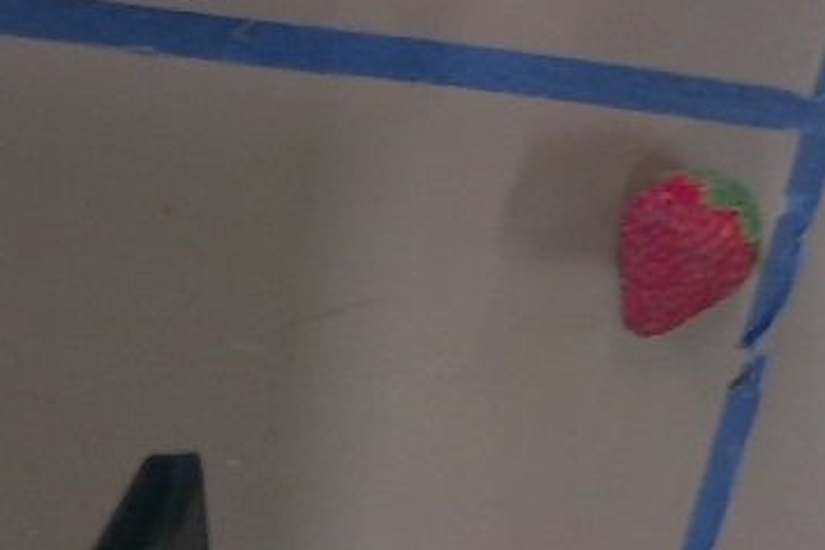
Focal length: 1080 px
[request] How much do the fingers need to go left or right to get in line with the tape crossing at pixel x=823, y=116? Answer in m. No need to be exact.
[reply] Right by 0.08 m
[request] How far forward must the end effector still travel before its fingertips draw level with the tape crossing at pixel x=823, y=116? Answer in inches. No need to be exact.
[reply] 4 in
